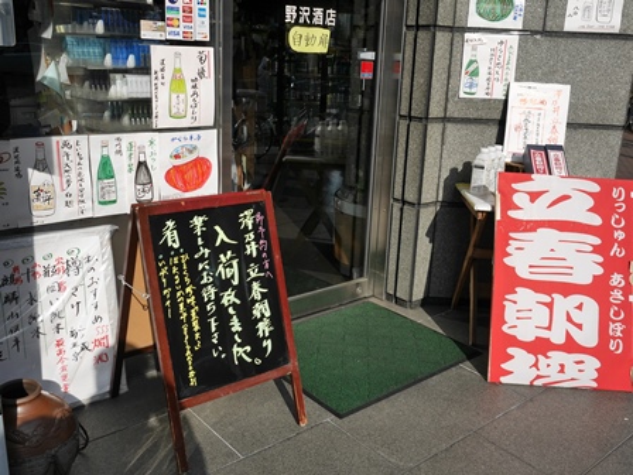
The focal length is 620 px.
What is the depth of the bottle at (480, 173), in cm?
308.2
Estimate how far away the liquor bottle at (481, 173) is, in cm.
308.2
